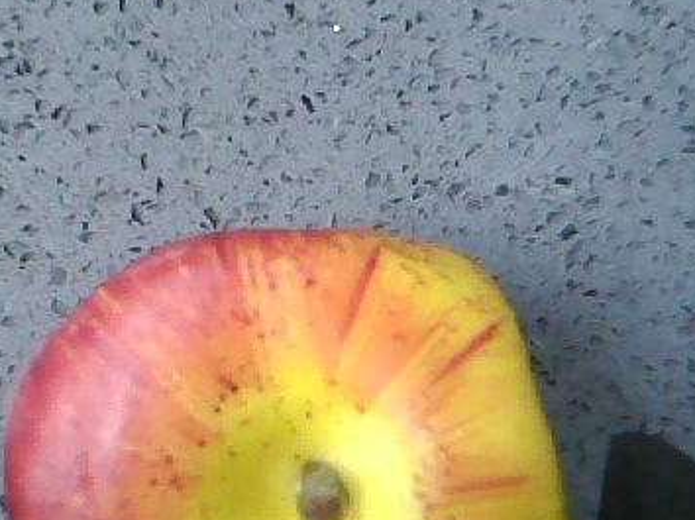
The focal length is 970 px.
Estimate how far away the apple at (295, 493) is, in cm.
10.3
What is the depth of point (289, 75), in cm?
16.8
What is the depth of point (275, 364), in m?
0.102
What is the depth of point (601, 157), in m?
0.170
